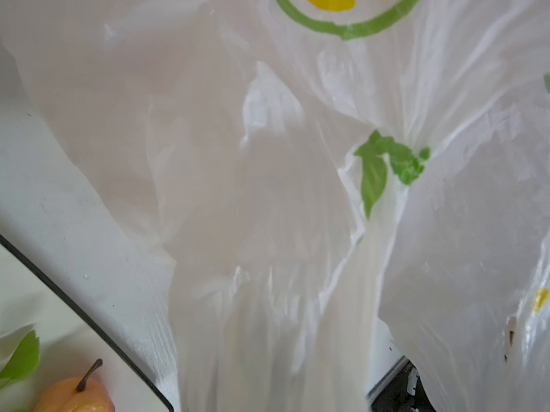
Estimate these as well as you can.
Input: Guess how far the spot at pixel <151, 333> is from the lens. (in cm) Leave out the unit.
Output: 26.8
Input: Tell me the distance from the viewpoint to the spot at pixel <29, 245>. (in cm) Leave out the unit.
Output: 21.7
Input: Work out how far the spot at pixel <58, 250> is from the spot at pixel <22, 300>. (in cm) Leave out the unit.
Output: 3.7
